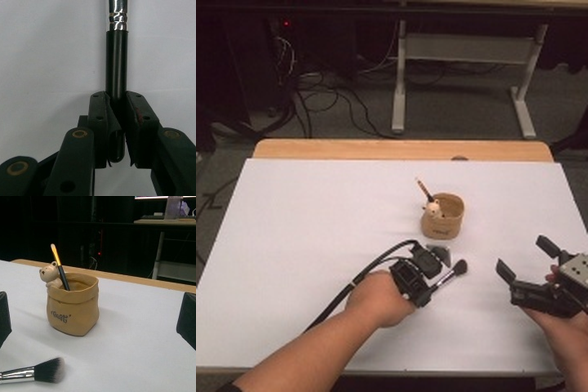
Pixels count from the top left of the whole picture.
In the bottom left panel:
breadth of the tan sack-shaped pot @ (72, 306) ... 8 centimetres.
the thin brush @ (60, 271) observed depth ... 27 centimetres.
